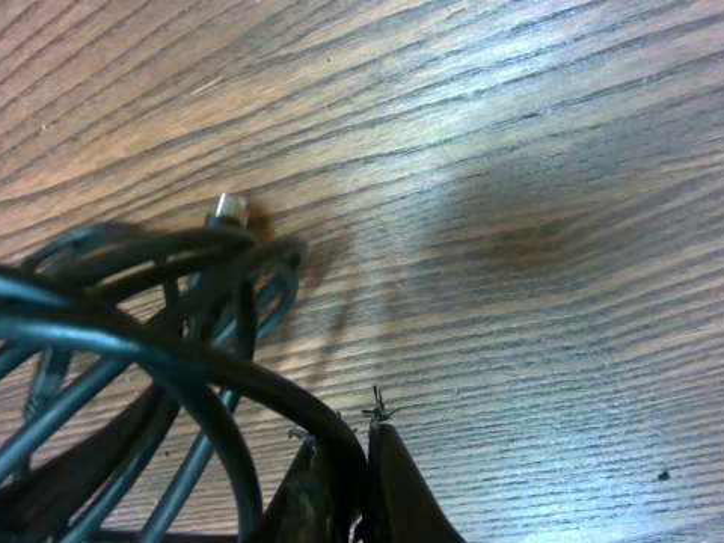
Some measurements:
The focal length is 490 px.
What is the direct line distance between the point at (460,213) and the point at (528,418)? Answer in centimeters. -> Approximately 6.4 centimeters
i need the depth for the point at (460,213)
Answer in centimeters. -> Approximately 14.0 centimeters
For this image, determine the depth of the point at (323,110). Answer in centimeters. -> Approximately 14.6 centimeters
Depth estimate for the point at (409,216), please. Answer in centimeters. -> Approximately 14.4 centimeters
